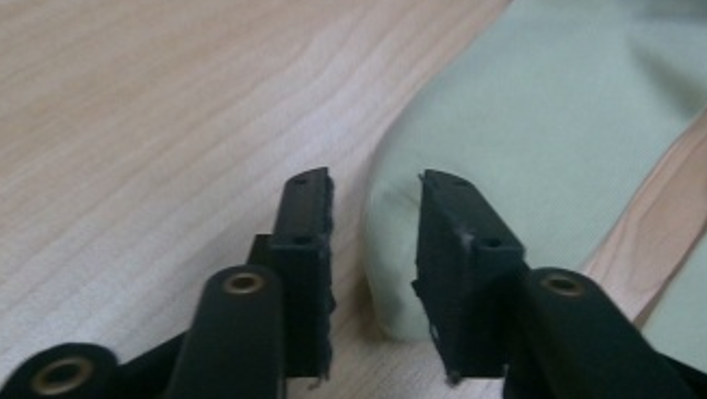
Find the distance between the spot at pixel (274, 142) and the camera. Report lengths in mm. Approx. 147 millimeters.
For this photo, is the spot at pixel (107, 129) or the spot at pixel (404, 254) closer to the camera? The spot at pixel (404, 254).
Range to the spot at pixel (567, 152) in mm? Approx. 159 millimeters.
